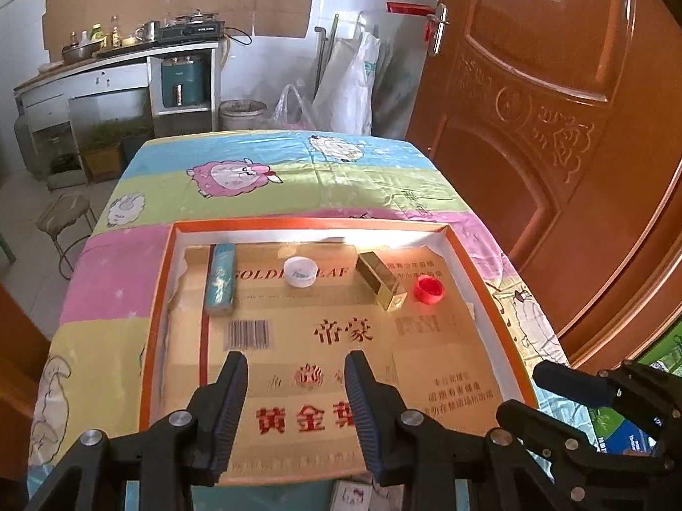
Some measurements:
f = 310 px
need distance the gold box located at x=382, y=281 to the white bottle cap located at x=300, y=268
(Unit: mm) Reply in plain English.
It's about 75 mm.

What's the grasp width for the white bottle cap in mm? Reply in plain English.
Somewhere near 29 mm.

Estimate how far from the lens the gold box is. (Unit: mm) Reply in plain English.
Depth: 265 mm.

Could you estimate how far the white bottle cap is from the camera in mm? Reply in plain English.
It's about 277 mm away.

